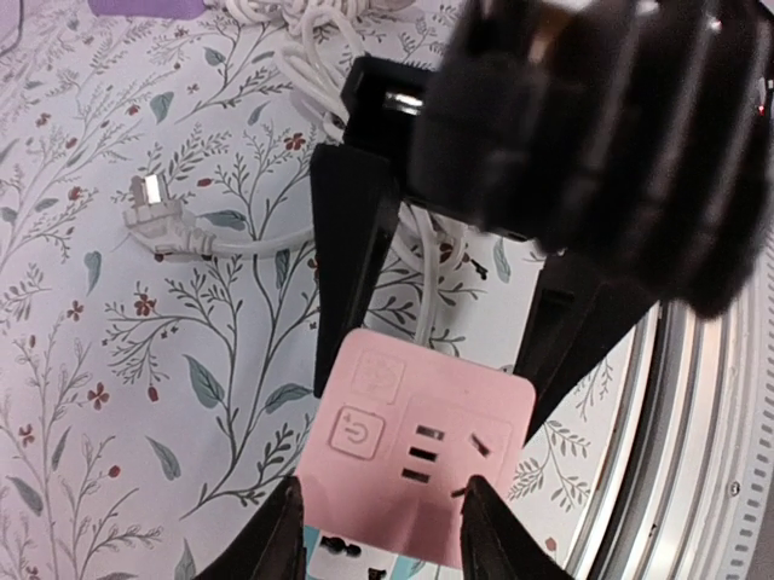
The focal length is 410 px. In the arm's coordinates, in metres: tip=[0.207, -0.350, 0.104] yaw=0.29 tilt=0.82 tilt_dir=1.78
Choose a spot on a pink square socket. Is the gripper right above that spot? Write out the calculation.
Pink square socket: at (415, 419)
Where the gripper would land: (381, 494)
Error right in the picture ≈ 0.009 m
Error up in the picture ≈ 0.020 m
Picture right, in the arm's axes = (cos(yaw), sin(yaw)) = (cos(0.29), sin(0.29)) = (0.958, 0.286)
Picture up, in the arm's axes = (-sin(yaw), cos(yaw)) = (-0.286, 0.958)
Move = error right * picture right + error up * picture up = 0.009 * (0.958, 0.286) + 0.020 * (-0.286, 0.958) = (0.003, 0.022) m
New position = tip + move = (0.207, -0.350) + (0.003, 0.022) = (0.210, -0.328) m
Length of the move = sqrt(0.003^2 + 0.022^2) = 0.022 m
Lined up (within 0.02 m)? 0.022 >= 0.02, so no
